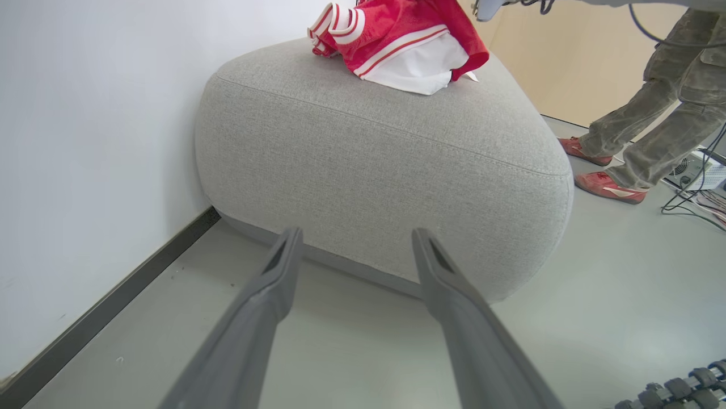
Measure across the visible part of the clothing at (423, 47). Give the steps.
Physical span ≈ 23.5 cm
Endpoints: (313, 47), (485, 47)
Span in the image = 485 - 313 = 172 px
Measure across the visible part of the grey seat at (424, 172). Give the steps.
Physical span ≈ 52.9 cm
Endpoints: (196, 152), (572, 186)
Span in the image = √((572 - 196)² + (186 - 152)²) = 378 px
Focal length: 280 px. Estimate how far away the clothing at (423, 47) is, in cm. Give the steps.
Distance = focal length × physical span / span in the image = 280 × 23.5 / 172 = 38.3 cm
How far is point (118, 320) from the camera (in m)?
0.42
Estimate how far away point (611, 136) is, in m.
1.25
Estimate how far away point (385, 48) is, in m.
0.36
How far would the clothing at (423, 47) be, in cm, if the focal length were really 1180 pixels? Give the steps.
Distance = focal length × physical span / span in the image = 1180 × 23.5 / 172 = 161.2 cm
